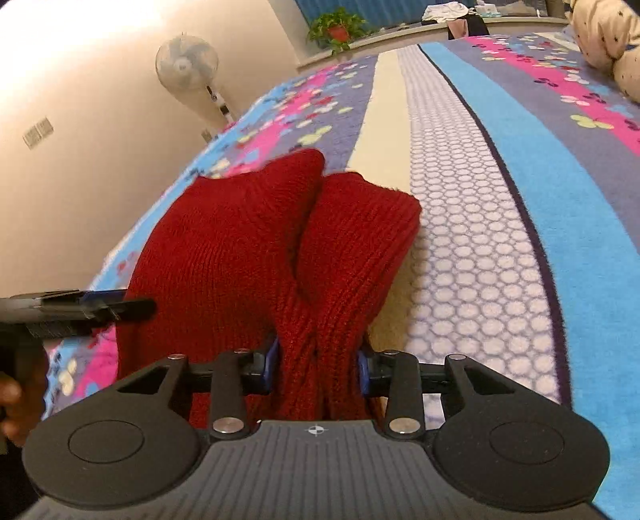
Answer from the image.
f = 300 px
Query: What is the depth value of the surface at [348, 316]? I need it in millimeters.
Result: 141mm.
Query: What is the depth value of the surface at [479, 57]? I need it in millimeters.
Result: 679mm.
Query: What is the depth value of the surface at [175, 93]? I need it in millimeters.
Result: 1661mm.
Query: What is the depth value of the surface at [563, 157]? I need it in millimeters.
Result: 246mm.
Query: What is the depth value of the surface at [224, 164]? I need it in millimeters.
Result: 681mm.
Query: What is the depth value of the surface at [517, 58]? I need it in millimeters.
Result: 585mm.
